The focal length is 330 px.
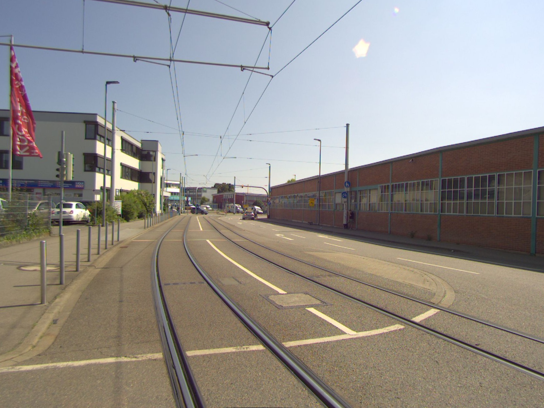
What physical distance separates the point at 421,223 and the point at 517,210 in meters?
5.82

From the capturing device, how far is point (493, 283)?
7.72 m

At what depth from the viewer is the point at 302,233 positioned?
71.5 ft

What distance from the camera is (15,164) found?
41.9 meters

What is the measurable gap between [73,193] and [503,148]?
128 feet

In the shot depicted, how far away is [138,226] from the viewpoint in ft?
69.5

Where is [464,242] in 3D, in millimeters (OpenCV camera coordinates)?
(10109, 1936, 17947)

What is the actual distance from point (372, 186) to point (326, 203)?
872 cm

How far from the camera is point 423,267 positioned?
957cm

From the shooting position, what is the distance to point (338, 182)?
1303 inches

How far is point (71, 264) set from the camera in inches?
310

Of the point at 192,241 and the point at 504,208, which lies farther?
the point at 504,208

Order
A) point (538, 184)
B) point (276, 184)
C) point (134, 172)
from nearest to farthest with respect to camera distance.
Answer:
point (538, 184), point (134, 172), point (276, 184)

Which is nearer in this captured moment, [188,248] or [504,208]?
[188,248]

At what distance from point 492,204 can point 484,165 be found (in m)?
1.90

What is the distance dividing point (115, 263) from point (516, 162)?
17035 mm

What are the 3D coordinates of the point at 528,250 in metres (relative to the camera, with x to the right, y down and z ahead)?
(11.21, 1.95, 15.07)

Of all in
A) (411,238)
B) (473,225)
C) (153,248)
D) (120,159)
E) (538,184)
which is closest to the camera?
(153,248)

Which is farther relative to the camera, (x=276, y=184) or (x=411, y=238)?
(x=276, y=184)

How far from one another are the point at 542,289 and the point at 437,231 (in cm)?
1312

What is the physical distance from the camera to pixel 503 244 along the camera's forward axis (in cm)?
1610

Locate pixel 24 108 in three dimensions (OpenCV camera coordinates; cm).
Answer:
(-1029, -382, 1357)

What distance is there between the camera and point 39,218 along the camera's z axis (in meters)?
12.8
